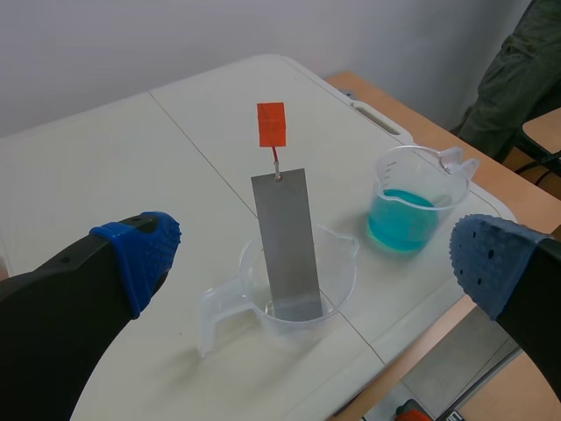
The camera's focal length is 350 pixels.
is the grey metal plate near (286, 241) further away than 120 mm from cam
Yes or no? Yes
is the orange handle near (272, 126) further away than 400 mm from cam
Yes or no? No
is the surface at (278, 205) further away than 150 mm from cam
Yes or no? Yes
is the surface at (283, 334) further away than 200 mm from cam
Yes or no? Yes
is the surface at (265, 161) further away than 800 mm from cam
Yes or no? No
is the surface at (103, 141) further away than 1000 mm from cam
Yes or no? No
